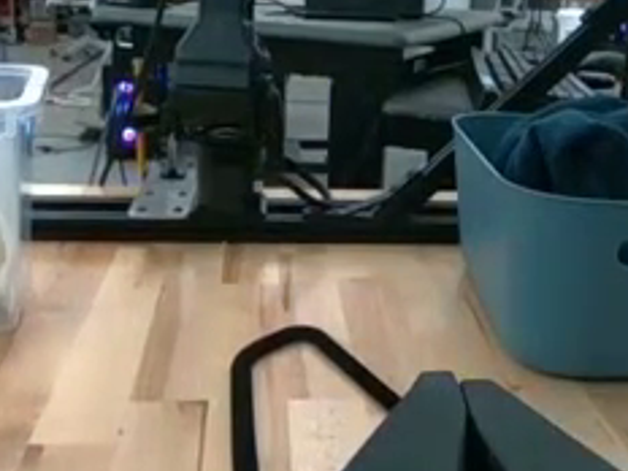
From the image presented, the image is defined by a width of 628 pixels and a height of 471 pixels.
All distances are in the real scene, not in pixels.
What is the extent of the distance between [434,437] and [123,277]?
661 mm

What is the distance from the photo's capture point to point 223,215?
803mm

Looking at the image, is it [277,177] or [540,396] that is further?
[277,177]

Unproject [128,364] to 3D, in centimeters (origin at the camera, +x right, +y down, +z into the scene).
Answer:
(-12.1, 8.5, 58.4)

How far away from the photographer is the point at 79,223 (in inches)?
31.81

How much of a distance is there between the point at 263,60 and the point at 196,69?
0.056 m

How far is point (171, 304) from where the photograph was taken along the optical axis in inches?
26.70

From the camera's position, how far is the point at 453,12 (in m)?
1.424

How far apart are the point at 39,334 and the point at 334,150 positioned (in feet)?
2.411

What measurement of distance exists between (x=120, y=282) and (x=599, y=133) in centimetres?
38.6

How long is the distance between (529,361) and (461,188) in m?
0.179

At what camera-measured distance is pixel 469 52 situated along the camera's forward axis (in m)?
1.356

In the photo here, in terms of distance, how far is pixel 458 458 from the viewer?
0.081 metres

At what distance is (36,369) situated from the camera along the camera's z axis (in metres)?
0.574

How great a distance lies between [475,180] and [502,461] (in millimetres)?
591

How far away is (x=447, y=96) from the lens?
125.9 cm

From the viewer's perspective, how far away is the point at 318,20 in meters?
1.325

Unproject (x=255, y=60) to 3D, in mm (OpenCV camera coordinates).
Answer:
(-47, -145, 739)

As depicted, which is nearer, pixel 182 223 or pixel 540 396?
pixel 540 396

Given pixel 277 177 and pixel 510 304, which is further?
pixel 277 177

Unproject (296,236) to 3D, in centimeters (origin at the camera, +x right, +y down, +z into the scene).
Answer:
(-1.5, 0.2, 81.7)
